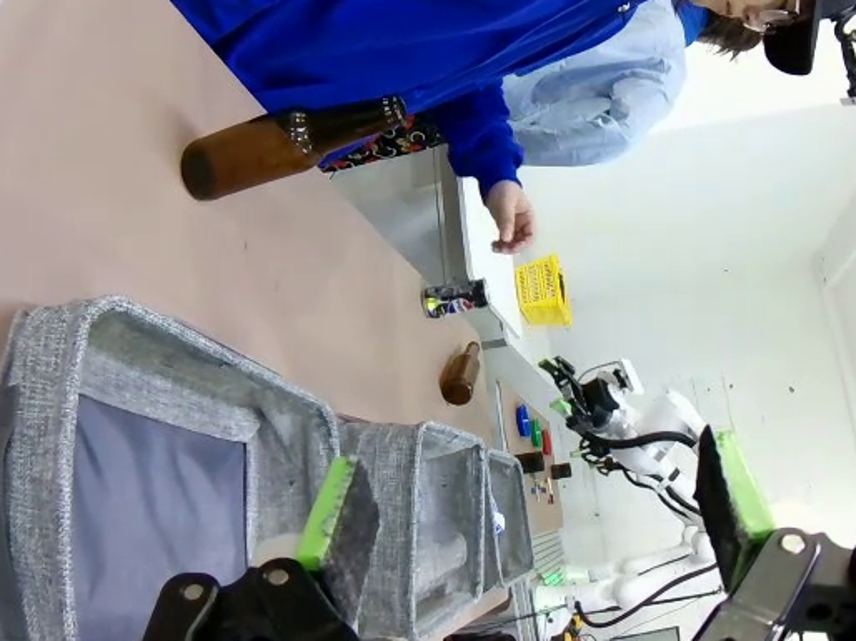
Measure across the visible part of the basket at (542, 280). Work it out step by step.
Actual span ≈ 27.7 cm
Opposite edges: (535, 262), (549, 325)
Apparent span = √((549 - 535)² + (325 - 262)²) = 65 px
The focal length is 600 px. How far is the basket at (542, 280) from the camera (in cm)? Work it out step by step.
Depth = focal length × actual span / apparent span = 600 × 27.7 / 65 = 255.7 cm
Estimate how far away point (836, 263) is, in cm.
323.8
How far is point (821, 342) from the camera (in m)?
3.499
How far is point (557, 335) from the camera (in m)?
4.135
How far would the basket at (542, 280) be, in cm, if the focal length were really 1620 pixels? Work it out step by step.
Depth = focal length × actual span / apparent span = 1620 × 27.7 / 65 = 690.4 cm
